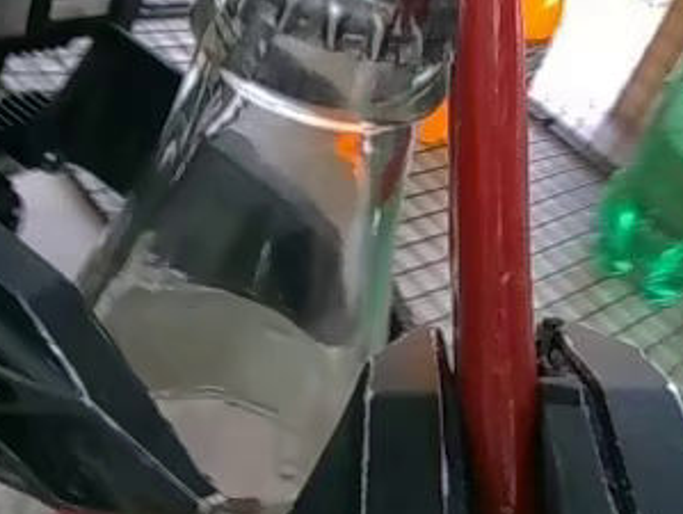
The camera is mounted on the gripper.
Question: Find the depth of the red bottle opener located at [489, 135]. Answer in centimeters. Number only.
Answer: 7.5

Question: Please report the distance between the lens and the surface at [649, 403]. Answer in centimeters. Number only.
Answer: 7.3

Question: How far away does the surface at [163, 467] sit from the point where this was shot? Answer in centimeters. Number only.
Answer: 10.7

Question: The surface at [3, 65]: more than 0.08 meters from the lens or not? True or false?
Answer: true

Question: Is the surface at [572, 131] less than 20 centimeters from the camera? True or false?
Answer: false

